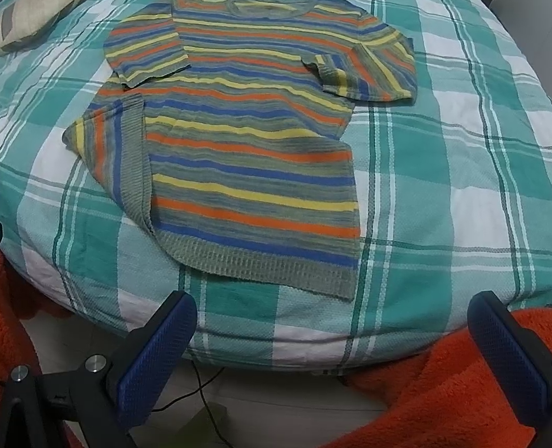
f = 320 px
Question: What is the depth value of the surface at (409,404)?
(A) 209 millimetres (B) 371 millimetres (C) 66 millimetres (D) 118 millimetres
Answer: A

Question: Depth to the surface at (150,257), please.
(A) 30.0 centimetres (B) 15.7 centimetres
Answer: A

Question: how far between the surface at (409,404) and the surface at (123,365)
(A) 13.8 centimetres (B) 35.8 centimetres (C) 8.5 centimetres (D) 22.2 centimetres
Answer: D

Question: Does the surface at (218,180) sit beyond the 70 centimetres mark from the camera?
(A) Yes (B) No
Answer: B

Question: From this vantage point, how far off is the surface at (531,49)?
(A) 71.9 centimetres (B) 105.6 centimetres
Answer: B

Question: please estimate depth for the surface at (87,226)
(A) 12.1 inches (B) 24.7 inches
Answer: A

